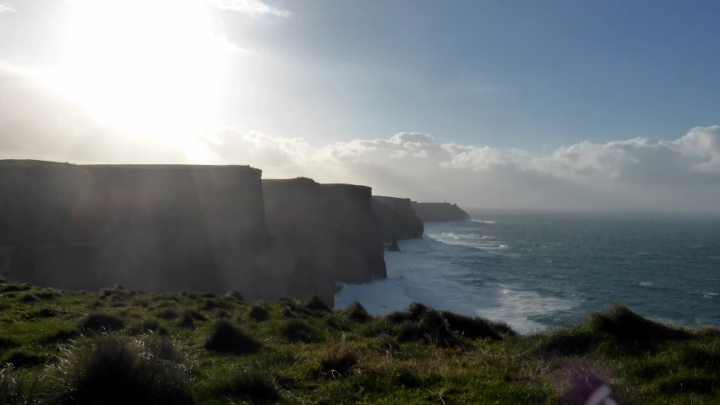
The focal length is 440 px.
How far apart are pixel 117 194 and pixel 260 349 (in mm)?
32978

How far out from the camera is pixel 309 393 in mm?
6316

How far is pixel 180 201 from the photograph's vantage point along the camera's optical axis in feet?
130

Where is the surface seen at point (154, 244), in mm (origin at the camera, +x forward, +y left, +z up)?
(37469, 17343, -3561)

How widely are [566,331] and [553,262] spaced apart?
6306 cm

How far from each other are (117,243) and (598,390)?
38.3m

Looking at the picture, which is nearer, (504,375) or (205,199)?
(504,375)

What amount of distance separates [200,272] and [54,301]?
75.6 feet

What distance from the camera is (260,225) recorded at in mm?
43875

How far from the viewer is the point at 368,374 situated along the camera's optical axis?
22.4ft

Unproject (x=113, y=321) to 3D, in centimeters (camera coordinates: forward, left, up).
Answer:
(1204, 667, -323)

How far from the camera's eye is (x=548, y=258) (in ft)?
235

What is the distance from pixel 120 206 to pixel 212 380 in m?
35.4

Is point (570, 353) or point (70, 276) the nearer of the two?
point (570, 353)

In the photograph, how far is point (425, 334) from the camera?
1042cm

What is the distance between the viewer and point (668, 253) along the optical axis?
76.4 metres

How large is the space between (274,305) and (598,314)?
12668 millimetres

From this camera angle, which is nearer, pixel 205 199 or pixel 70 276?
pixel 70 276

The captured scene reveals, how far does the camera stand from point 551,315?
3588cm

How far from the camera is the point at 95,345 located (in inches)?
229

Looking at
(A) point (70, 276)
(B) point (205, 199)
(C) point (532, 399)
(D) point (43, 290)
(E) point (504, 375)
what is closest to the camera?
(C) point (532, 399)

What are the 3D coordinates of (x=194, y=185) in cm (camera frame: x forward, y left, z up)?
(4053, 1506, 154)

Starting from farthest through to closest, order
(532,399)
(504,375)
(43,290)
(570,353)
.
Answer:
(43,290)
(570,353)
(504,375)
(532,399)
